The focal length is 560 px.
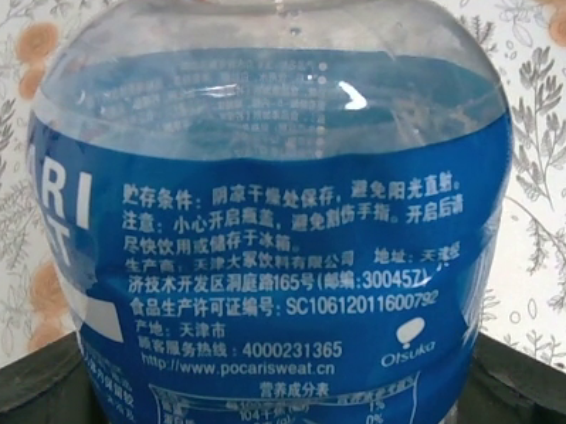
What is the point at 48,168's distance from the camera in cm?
6.1

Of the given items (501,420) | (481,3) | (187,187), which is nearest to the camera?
(187,187)

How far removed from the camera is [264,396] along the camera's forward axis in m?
0.060

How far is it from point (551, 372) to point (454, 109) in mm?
49

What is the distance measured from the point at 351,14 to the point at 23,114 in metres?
0.437

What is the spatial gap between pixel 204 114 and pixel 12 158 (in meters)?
0.427

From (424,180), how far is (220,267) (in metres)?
0.022

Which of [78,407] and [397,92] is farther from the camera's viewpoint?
[78,407]

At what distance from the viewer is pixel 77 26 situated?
46.5cm

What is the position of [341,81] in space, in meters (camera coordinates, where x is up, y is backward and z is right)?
(0.014, -0.062, 0.006)

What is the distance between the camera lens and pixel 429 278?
2.31 inches

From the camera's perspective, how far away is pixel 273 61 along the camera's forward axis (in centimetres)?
6.4

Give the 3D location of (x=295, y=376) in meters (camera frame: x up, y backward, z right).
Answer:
(-0.017, -0.058, 0.001)

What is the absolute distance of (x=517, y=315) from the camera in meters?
0.322

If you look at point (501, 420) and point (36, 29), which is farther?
point (36, 29)

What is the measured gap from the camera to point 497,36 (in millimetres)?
386

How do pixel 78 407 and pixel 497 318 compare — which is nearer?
pixel 78 407

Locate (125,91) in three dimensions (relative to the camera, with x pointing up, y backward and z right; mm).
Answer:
(13, -62, -18)

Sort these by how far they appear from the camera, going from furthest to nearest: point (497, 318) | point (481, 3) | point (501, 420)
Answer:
point (481, 3)
point (497, 318)
point (501, 420)

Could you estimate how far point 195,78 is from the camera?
0.207ft

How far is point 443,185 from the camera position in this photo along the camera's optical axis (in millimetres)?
58
